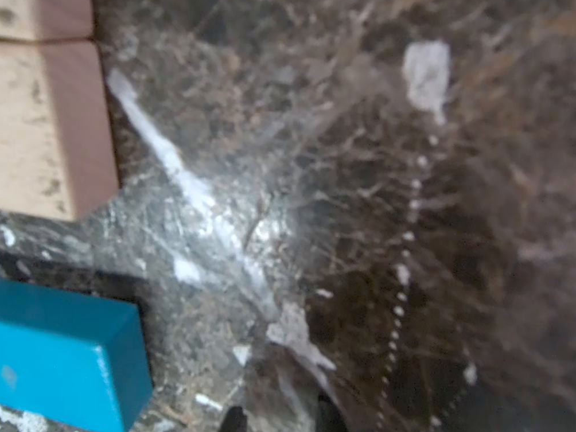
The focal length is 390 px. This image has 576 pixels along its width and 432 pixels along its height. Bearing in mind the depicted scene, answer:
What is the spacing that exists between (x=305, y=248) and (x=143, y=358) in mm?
55

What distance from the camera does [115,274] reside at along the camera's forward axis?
0.10 metres

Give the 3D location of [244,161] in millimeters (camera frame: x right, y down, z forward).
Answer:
(-9, -10, 76)

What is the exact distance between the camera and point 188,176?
8.0 centimetres

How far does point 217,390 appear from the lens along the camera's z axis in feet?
0.34

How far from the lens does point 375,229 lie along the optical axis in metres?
0.07

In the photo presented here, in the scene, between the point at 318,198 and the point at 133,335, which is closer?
the point at 318,198

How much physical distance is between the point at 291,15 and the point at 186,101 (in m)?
0.03

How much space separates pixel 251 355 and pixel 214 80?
6.1cm

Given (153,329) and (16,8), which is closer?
(16,8)

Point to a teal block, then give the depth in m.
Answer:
(31, 346), 0.092 m

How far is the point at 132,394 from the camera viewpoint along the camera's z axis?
98 millimetres

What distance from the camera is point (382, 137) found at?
6.7 cm

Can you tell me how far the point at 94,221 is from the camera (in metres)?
0.09

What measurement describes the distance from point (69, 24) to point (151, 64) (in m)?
0.01

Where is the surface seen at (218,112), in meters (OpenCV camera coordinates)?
(-0.013, -0.018, 0.073)

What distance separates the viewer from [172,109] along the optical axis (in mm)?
75
